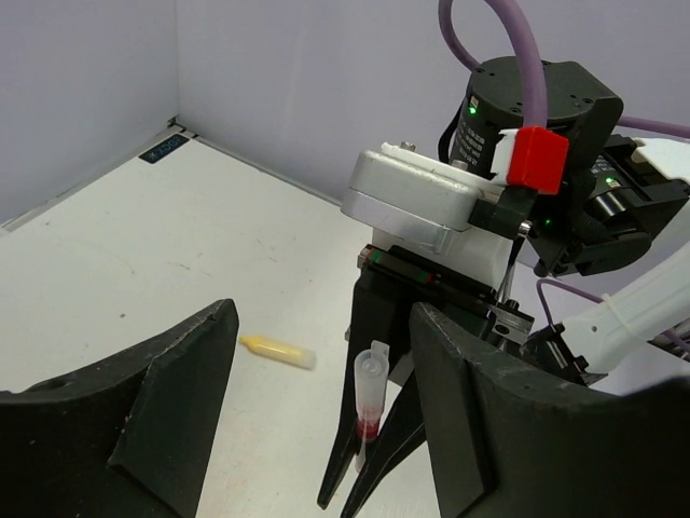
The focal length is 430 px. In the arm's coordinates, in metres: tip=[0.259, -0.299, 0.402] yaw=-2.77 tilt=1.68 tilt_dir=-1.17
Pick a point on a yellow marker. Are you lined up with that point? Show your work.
Yellow marker: at (262, 345)
Where the gripper would land if lowered vertically: below the picture
Offset right in the picture: about -0.014 m
Offset up in the picture: about 0.224 m
Picture right, in the arm's axes = (cos(yaw), sin(yaw)) = (cos(-2.77), sin(-2.77)) = (-0.932, -0.363)
Picture up, in the arm's axes = (-sin(yaw), cos(yaw)) = (0.363, -0.932)
Move = offset right * picture right + offset up * picture up = -0.014 * (-0.932, -0.363) + 0.224 * (0.363, -0.932) = (0.094, -0.204) m
New position = tip + move = (0.259, -0.299) + (0.094, -0.204) = (0.353, -0.503) m
Distance to move = sqrt(0.094^2 + (-0.204)^2) = 0.225 m
Lined up (within 0.02 m)? 0.225 >= 0.02, so no
